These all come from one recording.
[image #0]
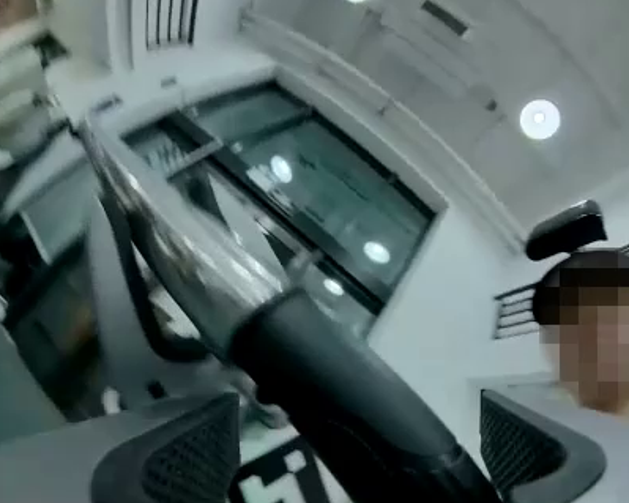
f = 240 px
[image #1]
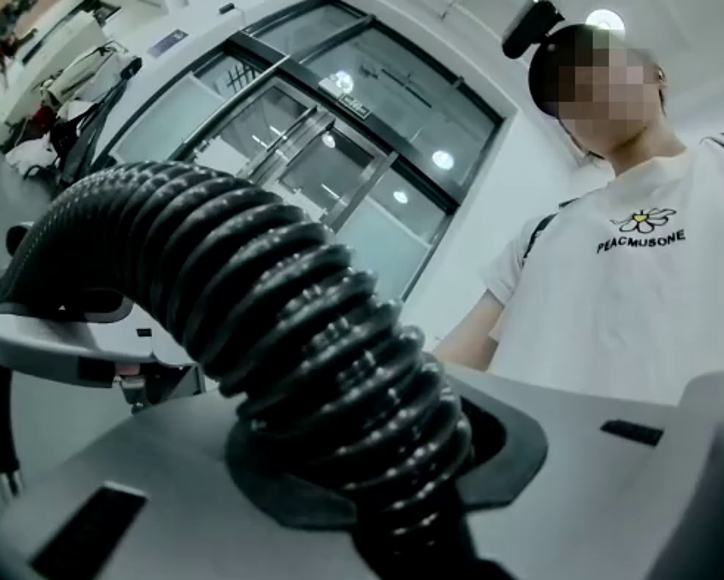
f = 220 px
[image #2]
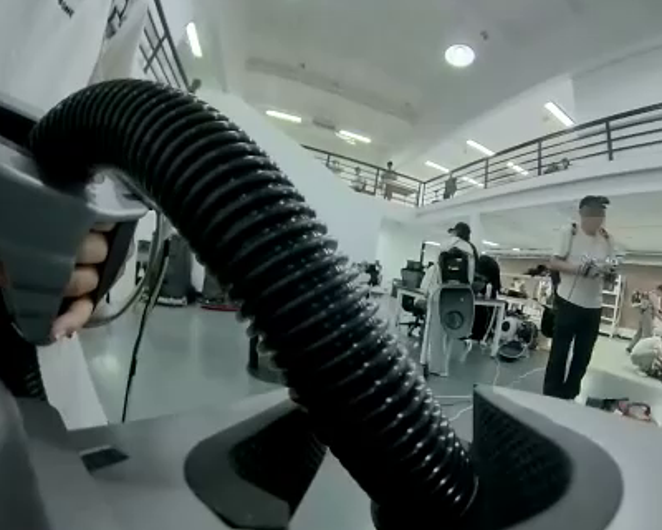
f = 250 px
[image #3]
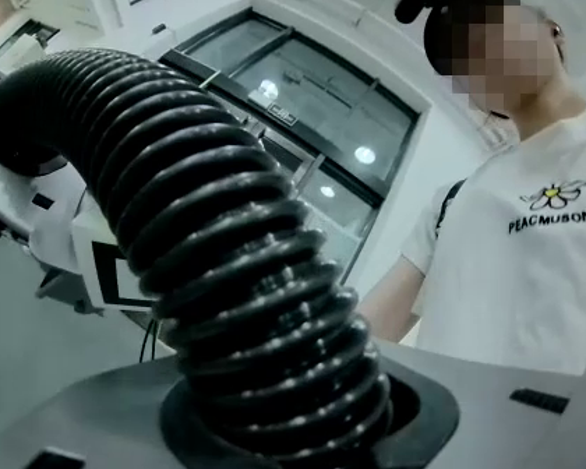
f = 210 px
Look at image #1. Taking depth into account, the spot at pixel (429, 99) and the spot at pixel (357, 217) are 2.09 m apart.
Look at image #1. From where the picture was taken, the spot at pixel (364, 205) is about 2.12 m away.
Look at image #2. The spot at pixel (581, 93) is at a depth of 2.37 m.
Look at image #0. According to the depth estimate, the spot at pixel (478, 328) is 2.39 m from the camera.
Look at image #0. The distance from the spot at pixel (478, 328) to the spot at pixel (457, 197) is 2.14 m.
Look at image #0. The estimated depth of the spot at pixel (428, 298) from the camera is 2.33 m.
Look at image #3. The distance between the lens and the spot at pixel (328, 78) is 2.80 m.
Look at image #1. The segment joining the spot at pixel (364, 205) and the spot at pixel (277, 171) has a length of 0.91 m.
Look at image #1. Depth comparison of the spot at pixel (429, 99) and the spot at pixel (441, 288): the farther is the spot at pixel (429, 99).
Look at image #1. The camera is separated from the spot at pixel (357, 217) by 2.11 m.
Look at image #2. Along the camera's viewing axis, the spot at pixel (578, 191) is 2.40 m out.
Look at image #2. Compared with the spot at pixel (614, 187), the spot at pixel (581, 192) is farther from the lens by 0.50 m.
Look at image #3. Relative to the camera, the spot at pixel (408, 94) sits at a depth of 2.78 m.
